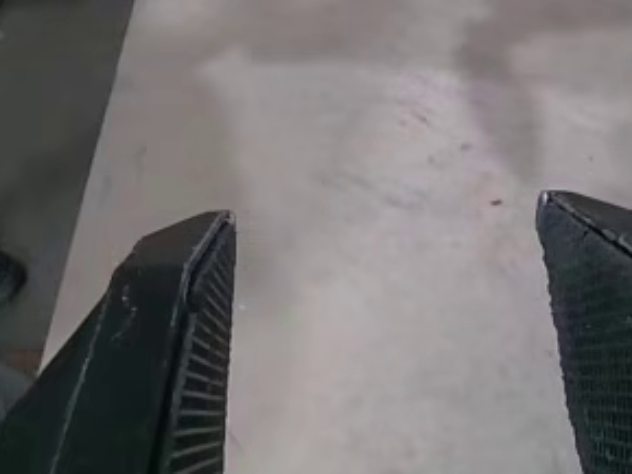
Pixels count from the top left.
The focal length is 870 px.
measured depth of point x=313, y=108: 33 cm
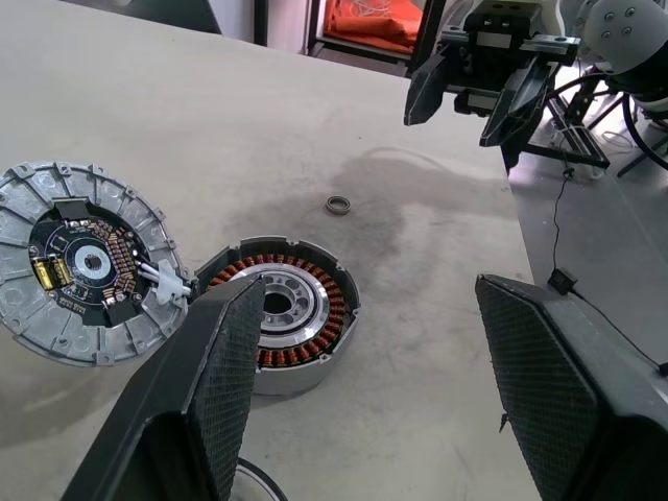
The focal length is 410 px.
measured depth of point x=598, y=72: 30 cm
